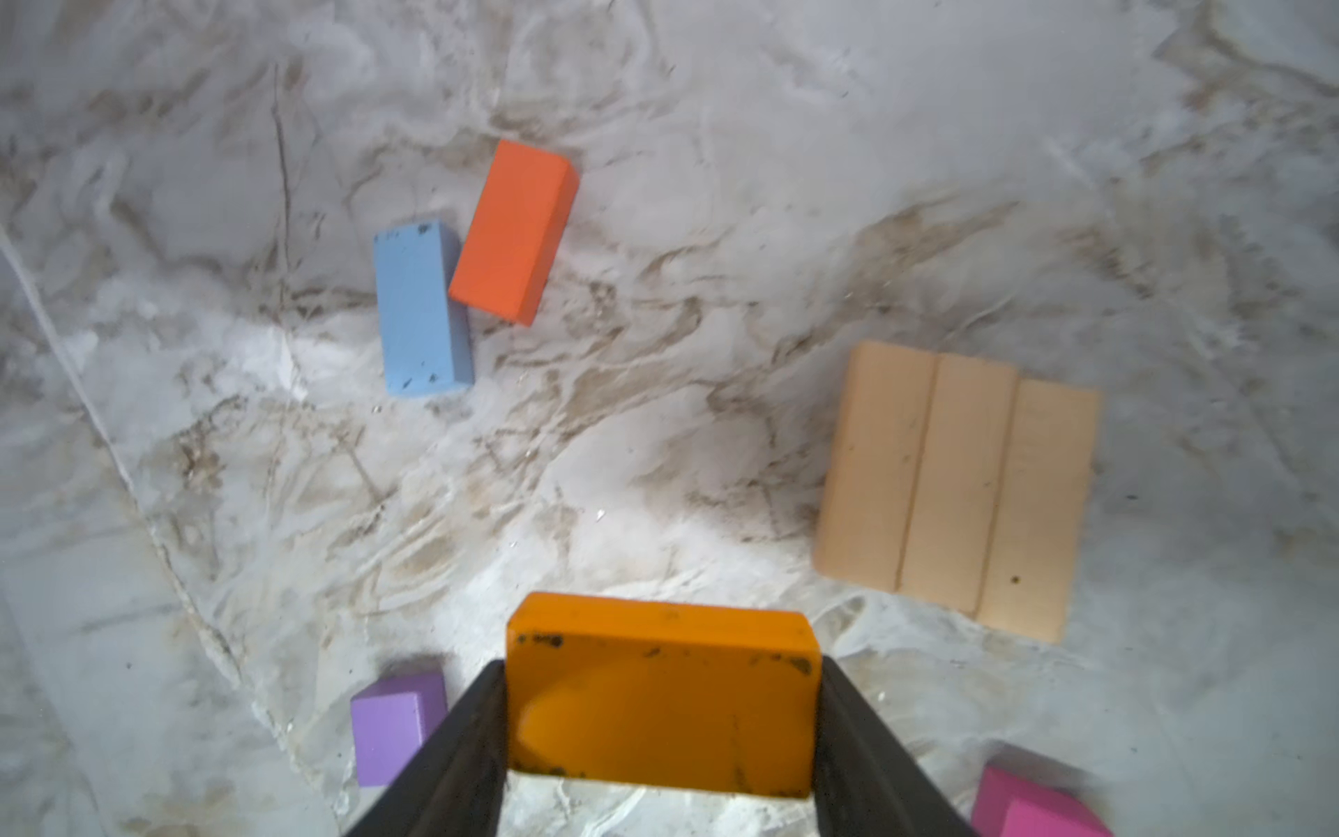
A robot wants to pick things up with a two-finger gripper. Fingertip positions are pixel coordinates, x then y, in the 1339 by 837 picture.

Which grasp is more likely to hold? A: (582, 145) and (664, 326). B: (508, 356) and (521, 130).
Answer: B

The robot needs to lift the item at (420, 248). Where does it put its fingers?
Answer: [[443, 198], [529, 359]]

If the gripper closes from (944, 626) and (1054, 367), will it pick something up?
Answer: Yes

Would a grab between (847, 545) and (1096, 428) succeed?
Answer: No

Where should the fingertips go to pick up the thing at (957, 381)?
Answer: [[941, 344], [946, 625]]

